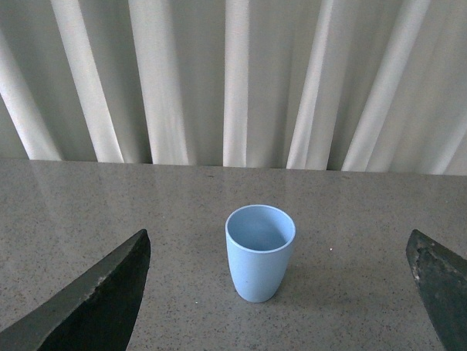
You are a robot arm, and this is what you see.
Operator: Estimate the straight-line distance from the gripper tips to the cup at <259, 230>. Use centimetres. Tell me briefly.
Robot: Measured from the fingertips, the cup at <259, 230> is 30 centimetres away.
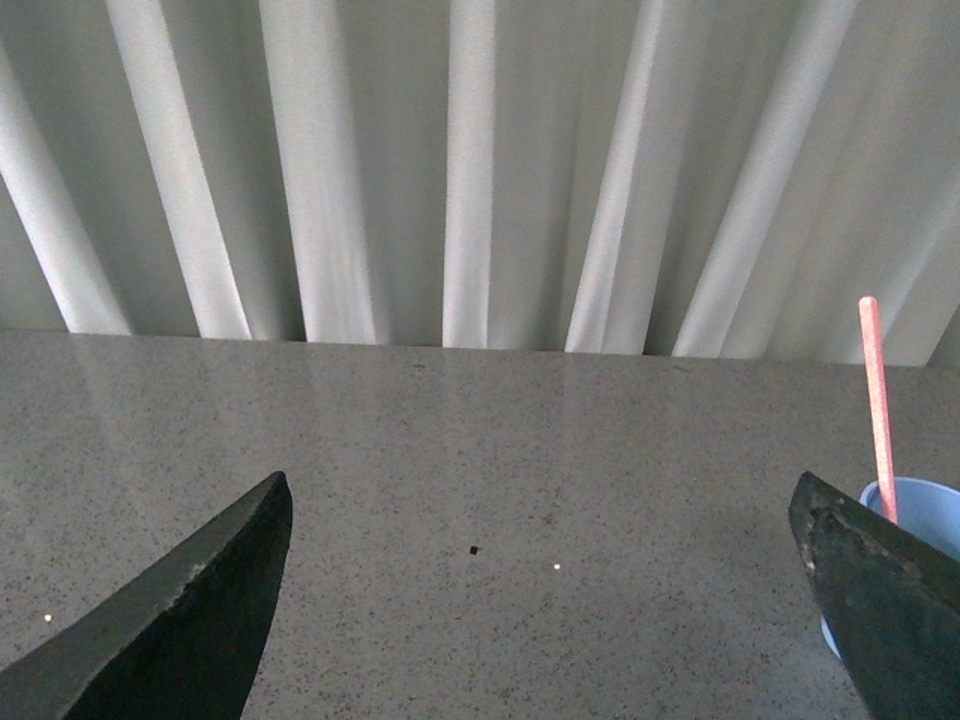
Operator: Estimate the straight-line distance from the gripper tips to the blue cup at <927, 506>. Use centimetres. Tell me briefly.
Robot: Measured from the fingertips, the blue cup at <927, 506> is 36 centimetres away.
